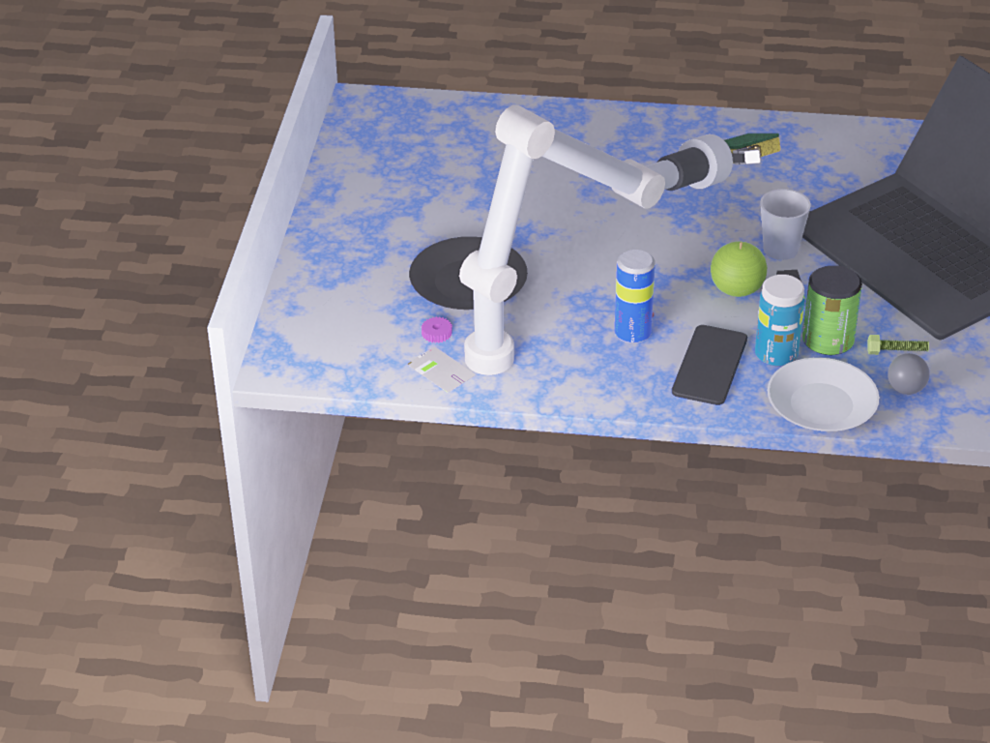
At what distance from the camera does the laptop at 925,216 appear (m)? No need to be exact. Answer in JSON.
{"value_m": 3.2}
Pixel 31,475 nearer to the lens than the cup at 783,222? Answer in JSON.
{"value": false}
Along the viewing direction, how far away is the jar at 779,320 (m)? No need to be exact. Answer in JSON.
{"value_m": 2.8}
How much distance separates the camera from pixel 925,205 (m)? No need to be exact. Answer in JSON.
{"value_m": 3.2}
